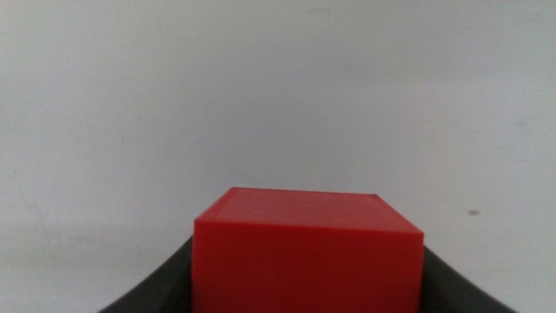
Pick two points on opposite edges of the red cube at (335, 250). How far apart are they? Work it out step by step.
Actual span ≈ 5.9 cm
Edges: (193, 250), (423, 250)
Span in the image = 423 - 193 = 230 px
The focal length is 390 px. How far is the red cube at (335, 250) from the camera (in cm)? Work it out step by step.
Distance = focal length · actual span / span in the image = 390 · 5.9 / 230 = 10.0 cm
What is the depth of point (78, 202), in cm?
27.8
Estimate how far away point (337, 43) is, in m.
0.254
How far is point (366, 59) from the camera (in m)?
0.251
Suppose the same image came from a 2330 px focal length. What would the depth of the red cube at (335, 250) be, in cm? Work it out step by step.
Distance = focal length · actual span / span in the image = 2330 · 5.9 / 230 = 59.8 cm
